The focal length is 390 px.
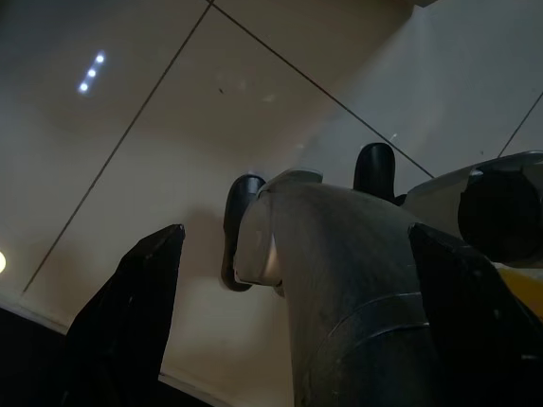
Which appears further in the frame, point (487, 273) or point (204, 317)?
point (204, 317)

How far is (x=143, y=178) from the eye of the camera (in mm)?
618

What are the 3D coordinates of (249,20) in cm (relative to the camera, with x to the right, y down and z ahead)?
(-3.4, -28.9, 60.5)

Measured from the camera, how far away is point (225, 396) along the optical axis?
2.292 ft

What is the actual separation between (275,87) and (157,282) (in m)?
0.581

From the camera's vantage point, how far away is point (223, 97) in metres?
0.620

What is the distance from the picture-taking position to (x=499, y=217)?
13.98 inches

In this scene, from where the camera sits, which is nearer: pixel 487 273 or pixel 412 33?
pixel 487 273

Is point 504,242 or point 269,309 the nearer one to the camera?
point 504,242

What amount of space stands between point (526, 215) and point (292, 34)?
0.446 meters

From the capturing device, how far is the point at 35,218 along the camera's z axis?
1.950 feet

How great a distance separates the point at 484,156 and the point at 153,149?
606 mm

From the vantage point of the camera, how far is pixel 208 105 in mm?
618

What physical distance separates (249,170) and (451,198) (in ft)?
1.082

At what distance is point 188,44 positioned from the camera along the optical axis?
594mm

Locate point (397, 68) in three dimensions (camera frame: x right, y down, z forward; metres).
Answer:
(0.219, -0.235, 0.666)

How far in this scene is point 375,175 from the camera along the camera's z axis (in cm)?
68.9

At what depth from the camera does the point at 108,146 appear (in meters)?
0.599

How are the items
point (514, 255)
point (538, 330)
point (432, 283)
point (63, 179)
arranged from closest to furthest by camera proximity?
point (538, 330) < point (432, 283) < point (514, 255) < point (63, 179)

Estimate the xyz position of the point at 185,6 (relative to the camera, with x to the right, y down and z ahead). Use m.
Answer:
(-0.131, -0.300, 0.582)

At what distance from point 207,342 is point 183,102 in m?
0.408

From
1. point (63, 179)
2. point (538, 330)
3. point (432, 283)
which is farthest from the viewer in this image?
point (63, 179)

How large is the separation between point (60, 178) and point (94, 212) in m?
0.071
